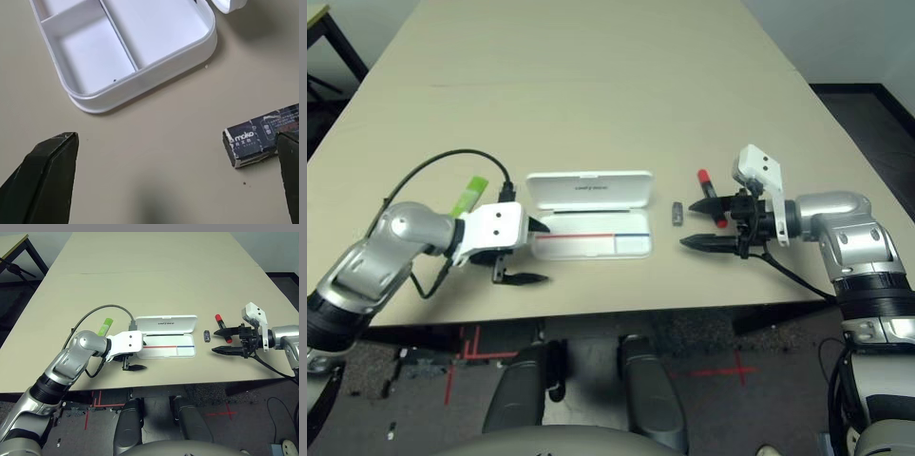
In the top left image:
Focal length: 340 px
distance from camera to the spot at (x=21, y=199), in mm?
The camera is 81 millimetres from the spot at (x=21, y=199).
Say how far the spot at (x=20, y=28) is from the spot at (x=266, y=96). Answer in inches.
About 6.2 inches.
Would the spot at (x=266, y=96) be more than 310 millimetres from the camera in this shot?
no
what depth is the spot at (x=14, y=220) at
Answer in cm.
Roughly 7.6 centimetres from the viewpoint.
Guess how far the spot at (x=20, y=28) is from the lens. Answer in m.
It's 0.220 metres away.
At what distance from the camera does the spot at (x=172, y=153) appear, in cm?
Its depth is about 16.5 centimetres.
